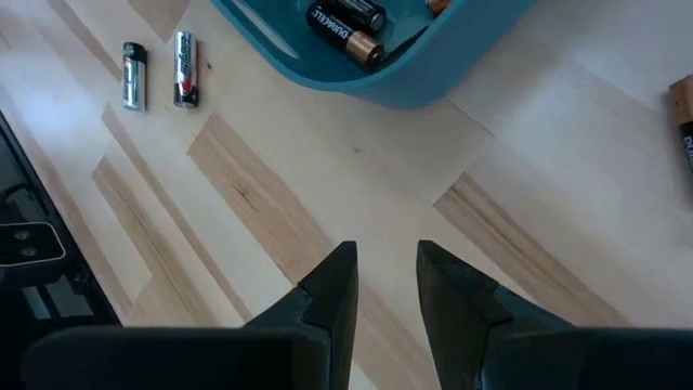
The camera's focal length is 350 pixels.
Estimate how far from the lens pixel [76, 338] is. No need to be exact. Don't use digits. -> four centimetres
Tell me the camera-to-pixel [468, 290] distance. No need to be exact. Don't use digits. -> seven centimetres
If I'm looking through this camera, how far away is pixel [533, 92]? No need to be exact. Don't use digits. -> sixteen centimetres
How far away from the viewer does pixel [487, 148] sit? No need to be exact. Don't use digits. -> sixteen centimetres
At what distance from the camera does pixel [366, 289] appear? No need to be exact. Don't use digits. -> nineteen centimetres
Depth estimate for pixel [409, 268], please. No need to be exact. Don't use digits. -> eighteen centimetres
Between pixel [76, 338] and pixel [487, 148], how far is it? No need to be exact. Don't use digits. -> sixteen centimetres
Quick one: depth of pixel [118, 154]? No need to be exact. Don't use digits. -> twenty-eight centimetres
